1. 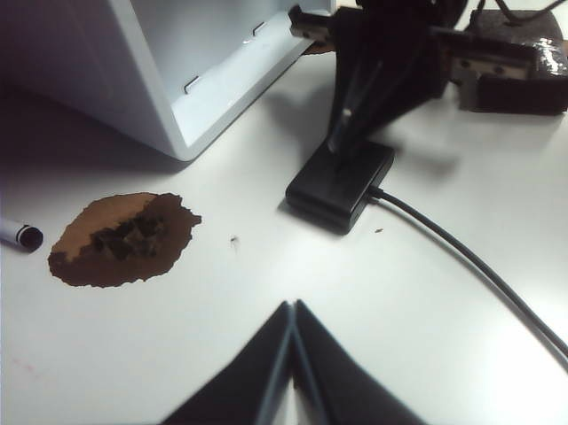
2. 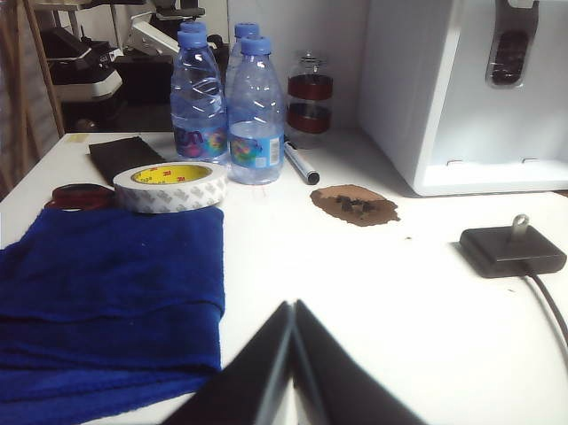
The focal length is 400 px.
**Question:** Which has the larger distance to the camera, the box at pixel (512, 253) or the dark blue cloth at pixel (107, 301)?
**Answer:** The box.

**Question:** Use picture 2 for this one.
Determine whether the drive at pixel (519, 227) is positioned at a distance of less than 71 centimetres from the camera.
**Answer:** Yes.

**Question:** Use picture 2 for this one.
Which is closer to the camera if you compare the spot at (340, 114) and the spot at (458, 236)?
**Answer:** The spot at (458, 236).

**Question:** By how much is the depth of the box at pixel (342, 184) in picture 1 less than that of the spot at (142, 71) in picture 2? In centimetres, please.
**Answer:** 281.6 centimetres.

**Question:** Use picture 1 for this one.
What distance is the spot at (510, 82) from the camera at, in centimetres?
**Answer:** 30.3 centimetres.

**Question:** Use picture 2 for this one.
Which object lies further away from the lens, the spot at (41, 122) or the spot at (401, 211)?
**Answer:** The spot at (41, 122).

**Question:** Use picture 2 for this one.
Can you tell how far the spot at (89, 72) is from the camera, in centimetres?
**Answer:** 242.8 centimetres.

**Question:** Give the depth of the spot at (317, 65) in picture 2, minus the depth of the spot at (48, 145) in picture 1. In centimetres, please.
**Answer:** 20.5 centimetres.

